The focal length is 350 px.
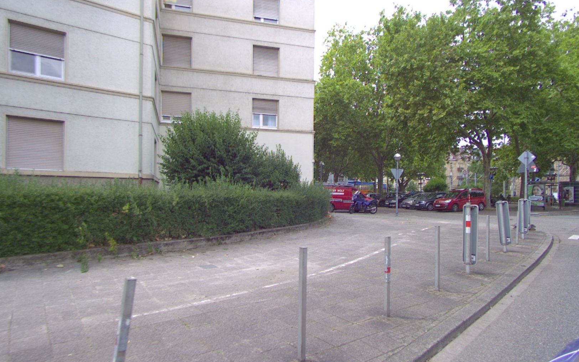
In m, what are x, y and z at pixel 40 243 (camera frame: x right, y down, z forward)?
(-4.27, 1.03, 5.87)

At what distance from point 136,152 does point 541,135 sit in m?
30.1

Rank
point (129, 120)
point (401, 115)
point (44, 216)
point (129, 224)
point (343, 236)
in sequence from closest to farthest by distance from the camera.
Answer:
1. point (44, 216)
2. point (129, 224)
3. point (343, 236)
4. point (129, 120)
5. point (401, 115)

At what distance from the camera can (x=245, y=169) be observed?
11.1 m

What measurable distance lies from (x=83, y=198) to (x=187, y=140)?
4.81m

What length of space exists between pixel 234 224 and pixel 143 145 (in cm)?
674

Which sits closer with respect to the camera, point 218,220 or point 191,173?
point 218,220

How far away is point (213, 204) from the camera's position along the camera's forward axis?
8615 millimetres

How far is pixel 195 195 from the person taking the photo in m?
8.17

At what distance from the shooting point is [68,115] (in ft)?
39.7

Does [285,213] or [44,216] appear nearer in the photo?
[44,216]

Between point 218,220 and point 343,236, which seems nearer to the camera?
point 218,220

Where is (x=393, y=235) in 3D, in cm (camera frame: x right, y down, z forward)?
(317, 161, 1092)

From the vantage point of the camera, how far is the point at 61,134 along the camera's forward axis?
39.8ft

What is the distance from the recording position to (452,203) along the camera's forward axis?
2808 cm

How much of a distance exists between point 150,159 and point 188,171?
384 centimetres

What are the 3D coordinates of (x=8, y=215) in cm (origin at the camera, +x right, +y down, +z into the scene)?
(-458, 54, 556)

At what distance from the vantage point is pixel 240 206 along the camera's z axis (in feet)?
30.2

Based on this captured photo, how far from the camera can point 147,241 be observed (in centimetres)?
713

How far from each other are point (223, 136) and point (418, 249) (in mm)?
6617

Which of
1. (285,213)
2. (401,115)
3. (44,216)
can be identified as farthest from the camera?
(401,115)

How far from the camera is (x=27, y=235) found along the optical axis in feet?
18.8

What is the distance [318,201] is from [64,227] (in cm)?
893
